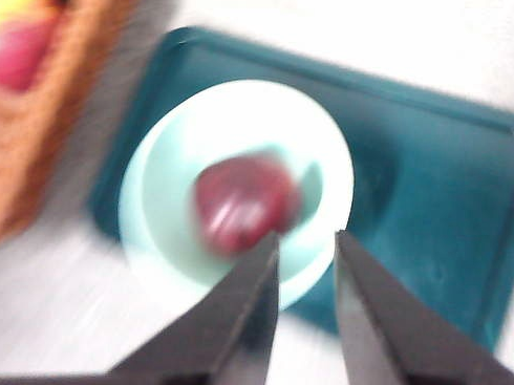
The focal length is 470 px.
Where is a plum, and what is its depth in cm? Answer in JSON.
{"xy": [247, 196], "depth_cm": 24.1}
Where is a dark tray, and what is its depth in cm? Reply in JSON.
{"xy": [451, 170], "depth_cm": 27.8}
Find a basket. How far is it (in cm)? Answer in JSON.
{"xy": [16, 131], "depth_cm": 27.4}
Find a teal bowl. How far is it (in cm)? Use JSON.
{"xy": [237, 118], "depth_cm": 27.9}
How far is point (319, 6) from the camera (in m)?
0.327
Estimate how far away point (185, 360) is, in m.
0.069
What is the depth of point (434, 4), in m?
0.311
